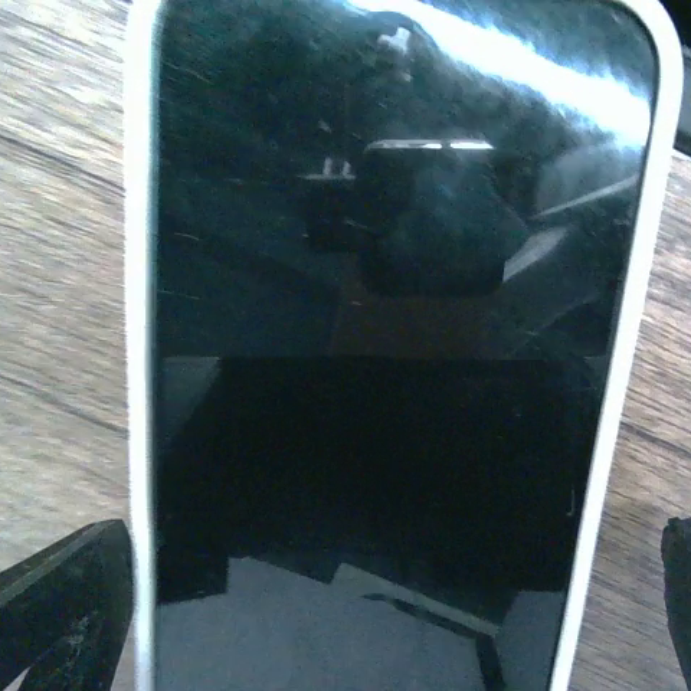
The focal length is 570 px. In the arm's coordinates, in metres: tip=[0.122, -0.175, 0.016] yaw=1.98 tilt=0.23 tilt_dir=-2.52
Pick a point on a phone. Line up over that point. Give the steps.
Phone: at (395, 202)
Going straight down, the gripper lands at: (396, 555)
Error right in the picture ≈ 0.001 m
Error up in the picture ≈ 0.057 m
Picture right, in the arm's axes = (cos(yaw), sin(yaw)) = (cos(1.98), sin(1.98)) = (-0.398, 0.917)
Picture up, in the arm's axes = (-sin(yaw), cos(yaw)) = (-0.917, -0.398)
Move = error right × picture right + error up × picture up = 0.001 × (-0.398, 0.917) + 0.057 × (-0.917, -0.398) = (-0.053, -0.022) m
Goal = tip + move = (0.122, -0.175) + (-0.053, -0.022) = (0.069, -0.197) m
Length of the move = √((-0.053)² + (-0.022)²) = 0.057 m
Lined up already (within 0.02 m)? 0.057 ≥ 0.02, so no
